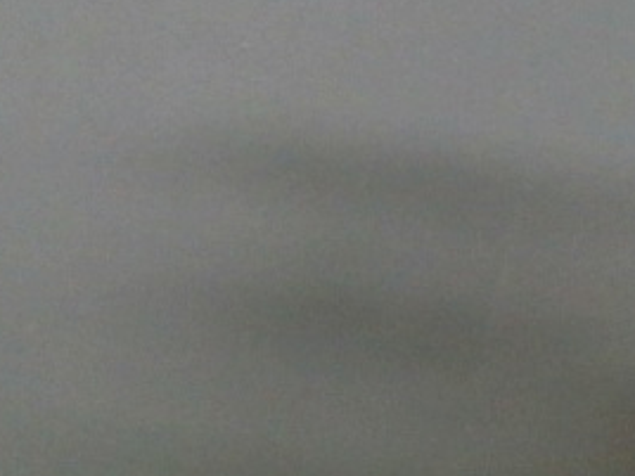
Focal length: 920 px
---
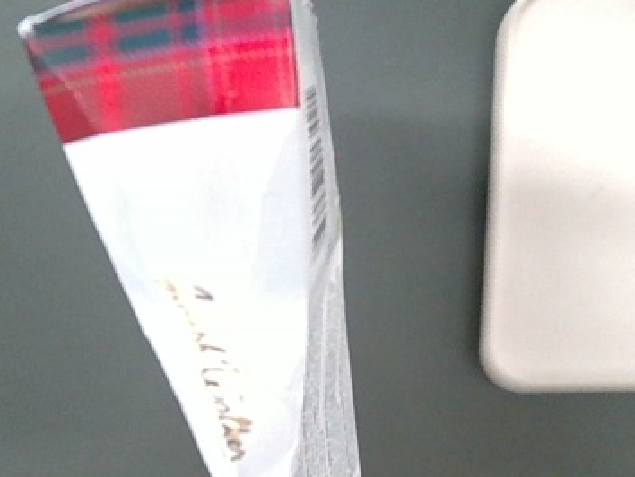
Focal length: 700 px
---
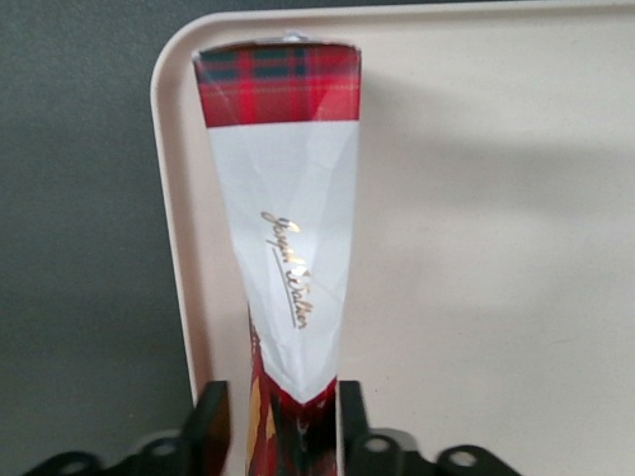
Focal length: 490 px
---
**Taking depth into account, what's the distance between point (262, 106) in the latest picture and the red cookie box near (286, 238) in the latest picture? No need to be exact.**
0.03 meters

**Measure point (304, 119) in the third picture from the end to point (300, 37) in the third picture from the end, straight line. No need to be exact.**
0.05 meters

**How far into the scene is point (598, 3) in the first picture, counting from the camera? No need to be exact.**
0.54 meters

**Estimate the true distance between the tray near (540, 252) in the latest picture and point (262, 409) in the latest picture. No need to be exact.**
0.16 meters

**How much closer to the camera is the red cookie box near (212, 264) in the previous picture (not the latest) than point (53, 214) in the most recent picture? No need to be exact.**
0.10 meters

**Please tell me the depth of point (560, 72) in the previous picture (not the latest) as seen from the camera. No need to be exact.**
0.44 meters

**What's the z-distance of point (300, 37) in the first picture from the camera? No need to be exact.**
0.54 meters

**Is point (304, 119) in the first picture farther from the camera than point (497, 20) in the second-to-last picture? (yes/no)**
Yes

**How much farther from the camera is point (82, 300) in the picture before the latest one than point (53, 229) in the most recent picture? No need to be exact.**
0.25 meters

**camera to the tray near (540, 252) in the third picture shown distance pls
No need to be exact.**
0.24 meters

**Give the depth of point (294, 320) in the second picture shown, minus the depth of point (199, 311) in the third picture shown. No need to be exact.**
-0.11 meters

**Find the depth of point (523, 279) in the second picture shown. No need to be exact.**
0.47 meters

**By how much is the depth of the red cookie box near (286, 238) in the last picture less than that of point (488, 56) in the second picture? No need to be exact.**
0.31 meters

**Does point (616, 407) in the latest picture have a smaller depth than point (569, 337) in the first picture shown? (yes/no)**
Yes

